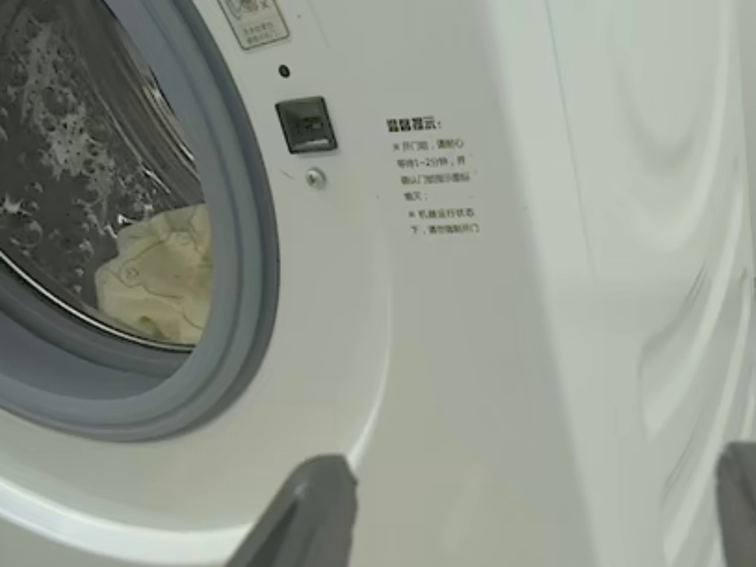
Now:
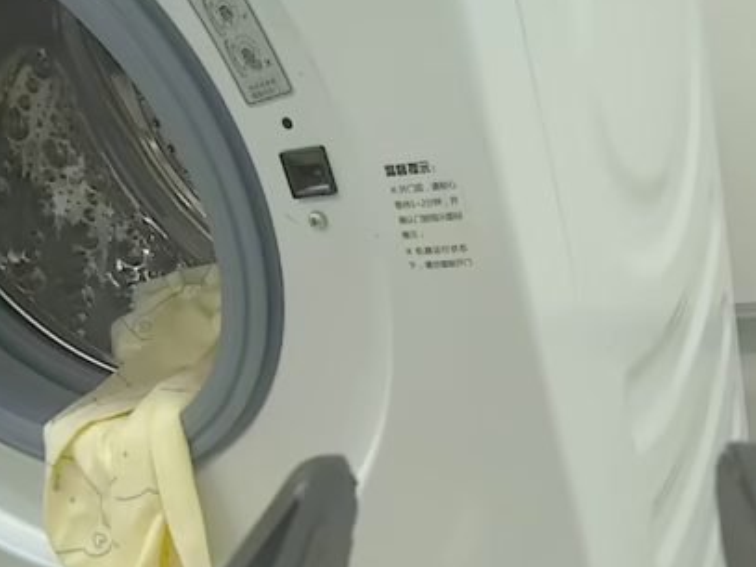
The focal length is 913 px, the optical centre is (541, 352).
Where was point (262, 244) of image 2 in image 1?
[257, 201]
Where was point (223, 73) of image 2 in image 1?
[217, 15]
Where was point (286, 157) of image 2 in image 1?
[283, 108]
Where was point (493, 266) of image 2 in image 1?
[500, 232]
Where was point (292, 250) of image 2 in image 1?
[288, 208]
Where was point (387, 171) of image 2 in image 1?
[389, 127]
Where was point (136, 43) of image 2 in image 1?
out of view
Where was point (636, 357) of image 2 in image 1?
[651, 334]
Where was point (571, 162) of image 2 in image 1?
[589, 123]
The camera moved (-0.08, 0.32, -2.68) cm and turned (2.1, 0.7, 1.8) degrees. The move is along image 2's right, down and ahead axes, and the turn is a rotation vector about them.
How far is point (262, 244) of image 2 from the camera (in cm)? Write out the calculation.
Match in image 1: (257, 201)
Lens distortion: small
Corrected for the turn = (257, 201) rotated by (-2.1, -0.7, -1.8) degrees = (242, 244)
Parallax in x = 242 - 262 = -20 px
Pixels from centre = 242 - 541 = -299 px
Depth = (focal length * move right - pixels from centre * move ahead) / parallax = (913 * (-0.08) - (-299) * (-2.68)) / (-20) = (-73.04 - 801.32) / (-20) = -874.36 / (-20) = 43.7 cm
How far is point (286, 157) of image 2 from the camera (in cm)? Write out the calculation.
Match in image 1: (283, 108)
Lens distortion: small
Corrected for the turn = (283, 108) rotated by (-2.1, -0.7, -1.8) degrees = (266, 151)
Parallax in x = 266 - 286 = -20 px
Pixels from centre = 266 - 541 = -275 px
Depth = (focal length * move right - pixels from centre * move ahead) / parallax = (913 * (-0.08) - (-275) * (-2.68)) / (-20) = (-73.04 - 737) / (-20) = -810.04 / (-20) = 40.5 cm
